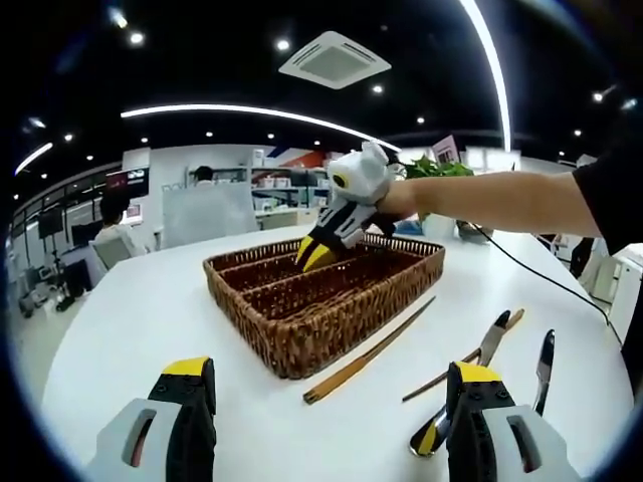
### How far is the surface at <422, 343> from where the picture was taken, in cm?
Approx. 18.1 centimetres

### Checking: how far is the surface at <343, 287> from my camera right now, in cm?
Approx. 28.8 centimetres

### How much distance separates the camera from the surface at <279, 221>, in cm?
Approx. 296.9 centimetres

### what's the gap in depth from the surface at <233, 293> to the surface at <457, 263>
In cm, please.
Approx. 24.2 centimetres

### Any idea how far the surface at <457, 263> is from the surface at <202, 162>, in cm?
Approx. 485.6 centimetres

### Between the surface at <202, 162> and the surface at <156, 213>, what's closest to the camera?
The surface at <156, 213>

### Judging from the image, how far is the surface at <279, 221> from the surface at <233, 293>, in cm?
Approx. 293.2 centimetres

